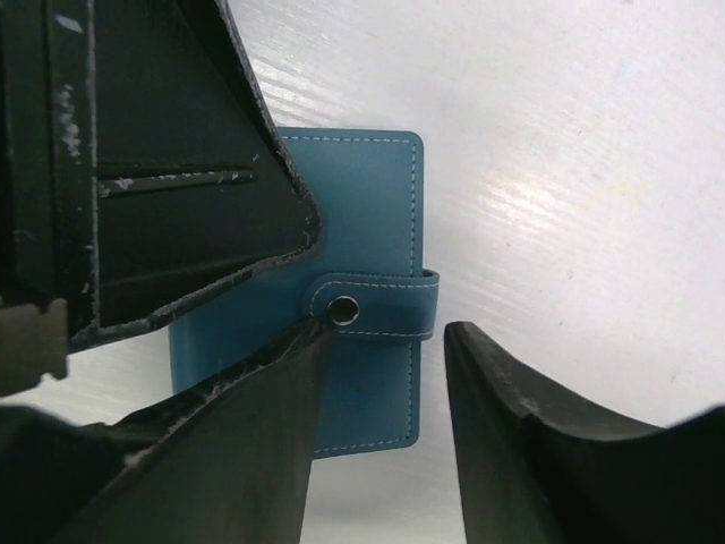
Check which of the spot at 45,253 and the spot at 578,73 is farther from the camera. spot at 578,73
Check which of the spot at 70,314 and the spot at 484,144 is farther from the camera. spot at 484,144
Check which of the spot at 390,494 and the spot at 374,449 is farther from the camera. spot at 390,494
